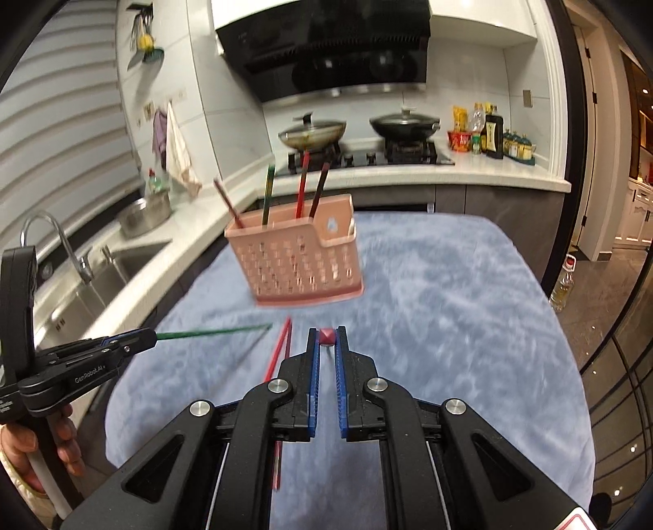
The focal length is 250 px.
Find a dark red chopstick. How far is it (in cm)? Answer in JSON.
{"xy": [216, 183], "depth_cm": 36.6}
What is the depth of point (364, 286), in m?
0.41
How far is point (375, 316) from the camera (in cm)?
34.9
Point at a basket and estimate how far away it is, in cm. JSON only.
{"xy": [305, 260], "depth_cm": 36.0}
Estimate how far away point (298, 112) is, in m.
1.21
